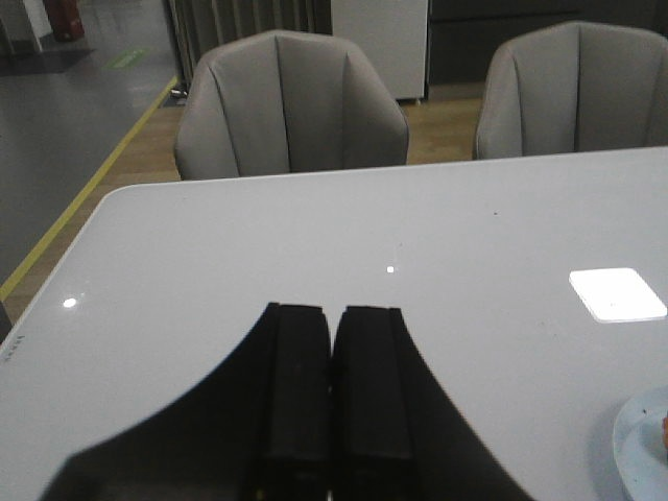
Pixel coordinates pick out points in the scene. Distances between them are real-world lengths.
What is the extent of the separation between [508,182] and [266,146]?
0.535m

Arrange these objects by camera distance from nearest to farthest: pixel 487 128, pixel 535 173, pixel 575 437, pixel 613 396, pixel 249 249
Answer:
pixel 575 437, pixel 613 396, pixel 249 249, pixel 535 173, pixel 487 128

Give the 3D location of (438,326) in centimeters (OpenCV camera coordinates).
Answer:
(11.3, 10.7, 55.6)

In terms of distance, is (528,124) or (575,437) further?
(528,124)

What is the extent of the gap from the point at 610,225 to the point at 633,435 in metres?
0.350

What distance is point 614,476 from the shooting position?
15.93 inches

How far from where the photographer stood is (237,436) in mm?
70

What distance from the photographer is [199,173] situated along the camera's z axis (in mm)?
1022

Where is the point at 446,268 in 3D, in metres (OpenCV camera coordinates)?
(0.140, 0.052, 0.642)

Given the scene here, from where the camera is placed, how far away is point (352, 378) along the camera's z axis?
8.8 cm

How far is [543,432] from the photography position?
44.2cm

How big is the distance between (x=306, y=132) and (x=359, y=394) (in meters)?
1.076

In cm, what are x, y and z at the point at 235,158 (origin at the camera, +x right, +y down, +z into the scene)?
(-21.4, -14.9, 110.0)

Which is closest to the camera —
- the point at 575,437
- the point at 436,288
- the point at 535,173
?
the point at 575,437

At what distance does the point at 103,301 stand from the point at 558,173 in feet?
2.296

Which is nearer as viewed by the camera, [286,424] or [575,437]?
[286,424]

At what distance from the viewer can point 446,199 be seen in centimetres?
78.7

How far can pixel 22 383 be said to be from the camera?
1.710ft

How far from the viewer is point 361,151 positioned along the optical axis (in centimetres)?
110.0

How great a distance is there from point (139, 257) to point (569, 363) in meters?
0.540

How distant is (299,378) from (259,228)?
668 mm

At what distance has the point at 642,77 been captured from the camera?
3.285 feet

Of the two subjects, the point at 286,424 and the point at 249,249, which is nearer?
the point at 286,424
